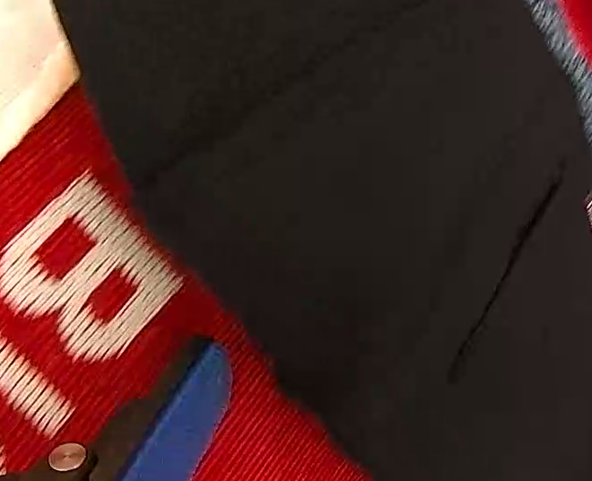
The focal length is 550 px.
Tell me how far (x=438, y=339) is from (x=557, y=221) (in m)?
0.077

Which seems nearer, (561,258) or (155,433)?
(155,433)

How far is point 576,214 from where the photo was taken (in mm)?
203

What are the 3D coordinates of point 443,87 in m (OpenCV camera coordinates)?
(0.048, -0.050, 0.173)

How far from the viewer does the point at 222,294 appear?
134 mm

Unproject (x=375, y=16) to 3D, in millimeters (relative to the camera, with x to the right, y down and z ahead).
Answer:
(23, -70, 162)

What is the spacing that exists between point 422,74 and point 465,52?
0.079 feet

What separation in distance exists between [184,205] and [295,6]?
67 millimetres

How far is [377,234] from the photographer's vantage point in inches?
6.12

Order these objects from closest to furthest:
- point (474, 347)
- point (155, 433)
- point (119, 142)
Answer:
point (155, 433) < point (119, 142) < point (474, 347)

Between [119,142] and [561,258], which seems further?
[561,258]

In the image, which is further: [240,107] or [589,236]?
[589,236]

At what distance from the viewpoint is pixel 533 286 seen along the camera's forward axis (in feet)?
0.613

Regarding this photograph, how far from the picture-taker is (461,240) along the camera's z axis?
0.564 feet

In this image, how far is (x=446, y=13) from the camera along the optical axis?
0.576ft

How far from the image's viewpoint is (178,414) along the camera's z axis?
0.096m

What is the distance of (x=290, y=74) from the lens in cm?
14.6

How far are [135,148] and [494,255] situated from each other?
0.396 ft

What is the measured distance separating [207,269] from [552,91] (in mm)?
157

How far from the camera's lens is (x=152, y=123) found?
0.416 feet

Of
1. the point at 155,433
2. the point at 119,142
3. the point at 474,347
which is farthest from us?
the point at 474,347

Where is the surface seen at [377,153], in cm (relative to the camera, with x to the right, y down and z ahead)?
(2.3, -2.5, 15.8)

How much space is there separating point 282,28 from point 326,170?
0.042m
